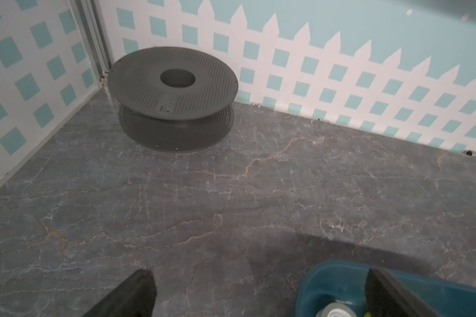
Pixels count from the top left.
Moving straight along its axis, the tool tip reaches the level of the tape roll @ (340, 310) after 8 cm.
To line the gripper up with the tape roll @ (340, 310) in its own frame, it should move 9 cm right and 16 cm down.
